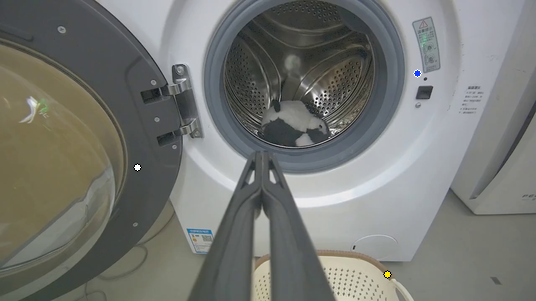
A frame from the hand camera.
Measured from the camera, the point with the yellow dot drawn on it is 15.6 inches away.
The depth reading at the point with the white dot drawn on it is 13.0 inches.
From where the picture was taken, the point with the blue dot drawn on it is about 12.6 inches away.
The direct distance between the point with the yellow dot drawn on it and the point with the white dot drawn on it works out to 20.0 inches.
